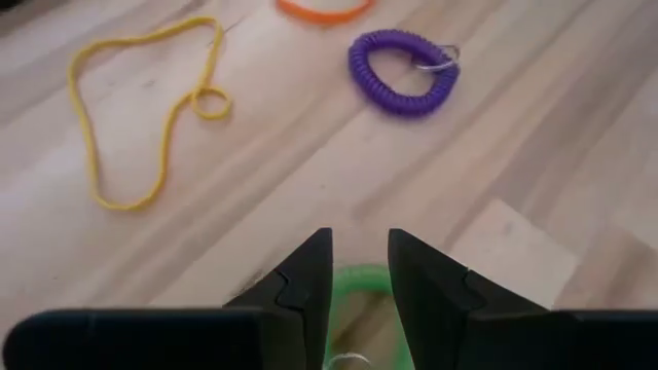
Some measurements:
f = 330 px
Camera-wise, the spot at (124, 243) or the spot at (24, 107), which is closer?
It's the spot at (124, 243).
Please tell me the depth of the spot at (468, 215) as seen from the camera.
It's 141 mm away.
Report the depth value at the spot at (508, 52).
Estimated at 178 mm.
What depth does the camera see the spot at (137, 80) at?
About 163 mm.
i need the depth for the spot at (40, 110)
Approximately 155 mm.
